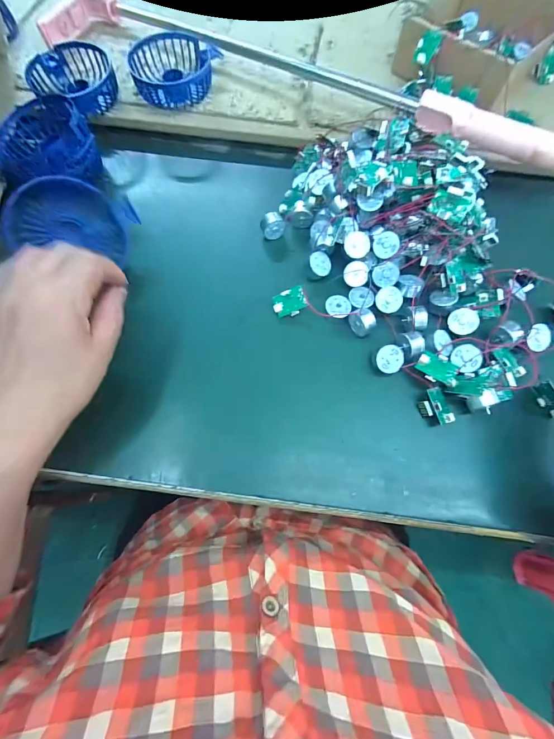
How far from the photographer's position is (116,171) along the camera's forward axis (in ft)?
1.357

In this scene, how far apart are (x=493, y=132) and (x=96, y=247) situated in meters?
0.401

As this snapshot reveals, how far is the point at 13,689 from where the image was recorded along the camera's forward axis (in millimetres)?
197

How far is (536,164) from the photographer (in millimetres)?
323

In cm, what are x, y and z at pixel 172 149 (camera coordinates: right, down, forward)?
(-12.4, -25.9, 39.3)

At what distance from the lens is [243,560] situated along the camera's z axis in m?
0.269

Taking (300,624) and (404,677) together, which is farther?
(300,624)

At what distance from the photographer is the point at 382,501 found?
0.257 m

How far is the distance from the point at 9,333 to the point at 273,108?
369 millimetres

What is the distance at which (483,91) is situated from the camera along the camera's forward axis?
36.2cm

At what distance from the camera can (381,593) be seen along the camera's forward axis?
241 millimetres

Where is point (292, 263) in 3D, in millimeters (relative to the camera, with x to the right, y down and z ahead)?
(16, -109, 344)

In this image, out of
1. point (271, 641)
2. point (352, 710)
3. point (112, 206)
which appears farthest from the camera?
point (112, 206)

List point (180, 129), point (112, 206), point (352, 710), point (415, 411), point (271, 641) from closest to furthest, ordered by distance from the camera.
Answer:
point (352, 710) → point (271, 641) → point (415, 411) → point (112, 206) → point (180, 129)

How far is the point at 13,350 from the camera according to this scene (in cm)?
20.2

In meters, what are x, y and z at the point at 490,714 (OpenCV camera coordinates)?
(0.119, 0.193, 0.186)

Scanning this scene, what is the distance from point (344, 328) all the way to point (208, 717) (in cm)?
28.0

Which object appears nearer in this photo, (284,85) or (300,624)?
(300,624)

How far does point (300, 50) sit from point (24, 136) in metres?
0.345

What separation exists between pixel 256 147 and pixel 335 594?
0.458 metres

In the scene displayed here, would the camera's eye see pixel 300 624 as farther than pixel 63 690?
Yes

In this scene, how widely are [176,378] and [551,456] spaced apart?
33.5 centimetres

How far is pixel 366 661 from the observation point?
21.1cm
